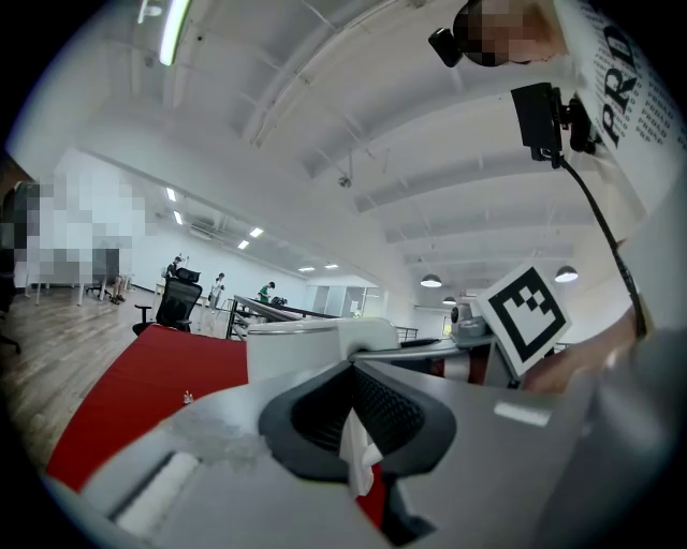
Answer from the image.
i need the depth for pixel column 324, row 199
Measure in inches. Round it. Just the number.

120

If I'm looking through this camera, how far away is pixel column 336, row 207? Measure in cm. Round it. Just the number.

327

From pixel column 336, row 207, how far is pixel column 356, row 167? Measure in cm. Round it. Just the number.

95

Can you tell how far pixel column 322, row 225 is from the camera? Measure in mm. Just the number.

3051

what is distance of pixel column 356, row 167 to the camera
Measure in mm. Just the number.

2537

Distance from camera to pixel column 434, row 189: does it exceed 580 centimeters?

no

